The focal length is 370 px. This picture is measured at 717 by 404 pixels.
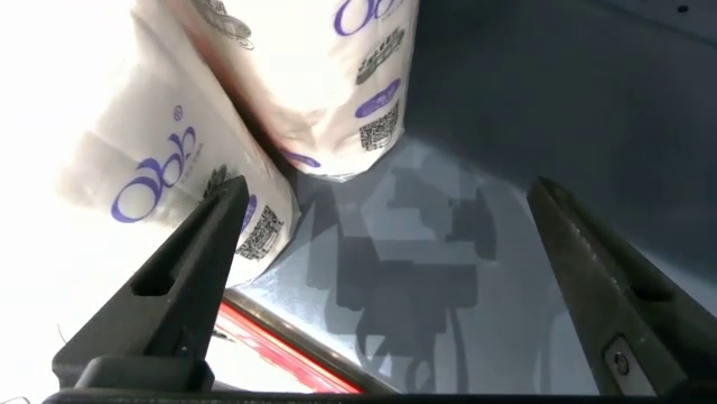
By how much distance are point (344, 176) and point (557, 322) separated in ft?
0.457

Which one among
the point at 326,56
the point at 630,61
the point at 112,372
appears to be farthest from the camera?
the point at 630,61

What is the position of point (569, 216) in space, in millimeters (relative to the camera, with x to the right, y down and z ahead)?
(56, 5, 98)

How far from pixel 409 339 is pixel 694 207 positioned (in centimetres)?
17.8

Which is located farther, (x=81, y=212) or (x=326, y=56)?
(x=326, y=56)

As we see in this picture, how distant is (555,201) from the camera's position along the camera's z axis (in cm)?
10.4

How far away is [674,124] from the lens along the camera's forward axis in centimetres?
22.4

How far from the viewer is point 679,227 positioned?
0.676 feet

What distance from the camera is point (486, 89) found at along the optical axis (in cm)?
23.5

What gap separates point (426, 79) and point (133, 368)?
222 millimetres

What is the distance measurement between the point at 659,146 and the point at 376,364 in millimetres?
208

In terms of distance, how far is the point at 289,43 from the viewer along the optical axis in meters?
0.108

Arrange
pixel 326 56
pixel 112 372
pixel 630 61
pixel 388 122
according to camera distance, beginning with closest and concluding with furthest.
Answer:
pixel 112 372 → pixel 326 56 → pixel 388 122 → pixel 630 61

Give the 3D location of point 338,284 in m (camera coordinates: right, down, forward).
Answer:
(-0.011, 0.046, 0.200)

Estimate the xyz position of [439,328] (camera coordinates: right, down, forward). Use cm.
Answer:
(4.3, 6.8, 19.3)

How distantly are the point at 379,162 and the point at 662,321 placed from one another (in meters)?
0.165

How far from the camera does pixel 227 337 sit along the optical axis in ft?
0.652

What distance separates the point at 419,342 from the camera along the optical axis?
0.627ft

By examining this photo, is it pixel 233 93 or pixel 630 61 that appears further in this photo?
pixel 630 61

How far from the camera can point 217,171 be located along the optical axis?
0.117 metres

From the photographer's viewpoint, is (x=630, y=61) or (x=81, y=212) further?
(x=630, y=61)

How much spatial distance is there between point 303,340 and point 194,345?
0.389ft

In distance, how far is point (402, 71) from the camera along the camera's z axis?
0.514 feet
